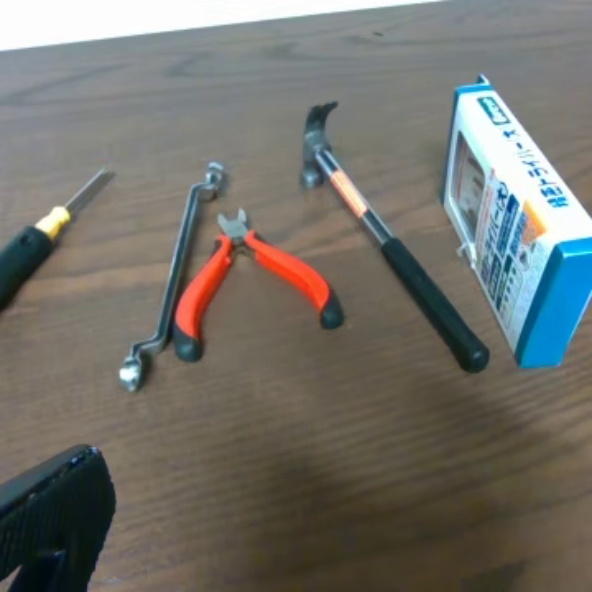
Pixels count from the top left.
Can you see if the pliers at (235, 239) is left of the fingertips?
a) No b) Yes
b
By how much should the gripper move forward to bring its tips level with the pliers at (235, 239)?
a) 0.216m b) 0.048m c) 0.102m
a
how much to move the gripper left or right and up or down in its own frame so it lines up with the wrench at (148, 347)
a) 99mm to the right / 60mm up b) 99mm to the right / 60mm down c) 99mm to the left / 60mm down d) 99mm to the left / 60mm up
c
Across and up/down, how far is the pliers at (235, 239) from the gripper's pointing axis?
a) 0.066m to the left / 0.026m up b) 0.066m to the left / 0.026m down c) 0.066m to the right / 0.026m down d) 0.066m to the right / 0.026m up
b
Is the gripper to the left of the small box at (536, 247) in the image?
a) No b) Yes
b
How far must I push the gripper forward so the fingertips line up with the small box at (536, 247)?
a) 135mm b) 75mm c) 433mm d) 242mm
a
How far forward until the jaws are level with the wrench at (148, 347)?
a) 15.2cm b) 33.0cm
a
